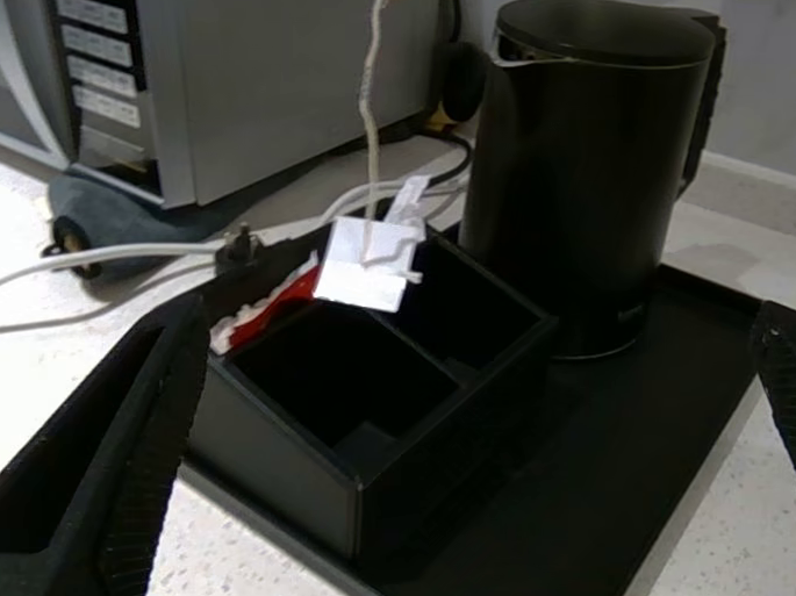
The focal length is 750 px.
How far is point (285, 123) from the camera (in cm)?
60.0
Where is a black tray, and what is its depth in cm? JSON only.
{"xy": [504, 582], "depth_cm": 32.4}
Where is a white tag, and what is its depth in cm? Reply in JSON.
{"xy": [365, 280], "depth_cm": 36.0}
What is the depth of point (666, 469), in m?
0.385
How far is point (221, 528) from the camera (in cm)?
34.9
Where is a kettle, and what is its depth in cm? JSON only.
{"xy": [602, 80], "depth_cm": 37.3}
